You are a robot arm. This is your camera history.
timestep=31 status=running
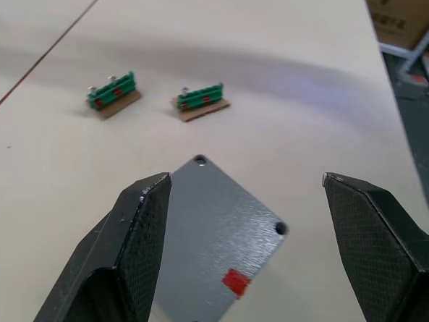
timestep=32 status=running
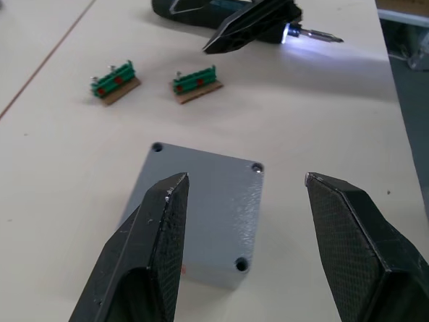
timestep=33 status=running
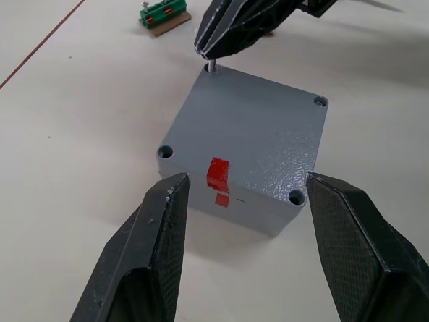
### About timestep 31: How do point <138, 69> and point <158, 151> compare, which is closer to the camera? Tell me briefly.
Should be point <158, 151>.

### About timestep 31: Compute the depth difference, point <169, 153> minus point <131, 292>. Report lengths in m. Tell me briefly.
Roughly 0.183 m farther from the camera.

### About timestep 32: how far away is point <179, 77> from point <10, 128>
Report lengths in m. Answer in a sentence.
They're about 0.163 m apart.

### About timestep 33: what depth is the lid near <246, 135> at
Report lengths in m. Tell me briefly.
Approximately 0.147 m.

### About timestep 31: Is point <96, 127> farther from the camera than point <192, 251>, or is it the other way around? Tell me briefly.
Point <96, 127>, by depth.

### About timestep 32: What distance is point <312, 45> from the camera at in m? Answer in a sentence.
It's about 0.356 m away.

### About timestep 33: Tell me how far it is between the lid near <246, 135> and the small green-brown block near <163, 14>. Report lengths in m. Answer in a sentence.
That's roughly 0.177 m.

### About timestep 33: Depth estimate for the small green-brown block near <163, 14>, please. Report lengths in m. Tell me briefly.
About 0.260 m from the camera.

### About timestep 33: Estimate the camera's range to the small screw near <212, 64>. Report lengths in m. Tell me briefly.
0.163 m or so.

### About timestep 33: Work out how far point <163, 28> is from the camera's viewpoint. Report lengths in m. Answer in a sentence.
I'd say 0.263 m.

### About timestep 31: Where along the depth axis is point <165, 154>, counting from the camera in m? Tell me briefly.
Somewhere near 0.243 m.

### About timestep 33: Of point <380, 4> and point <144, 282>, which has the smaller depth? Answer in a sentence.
Pretty sure it's point <144, 282>.

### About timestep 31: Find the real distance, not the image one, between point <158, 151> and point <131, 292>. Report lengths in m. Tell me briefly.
Close to 0.189 m.

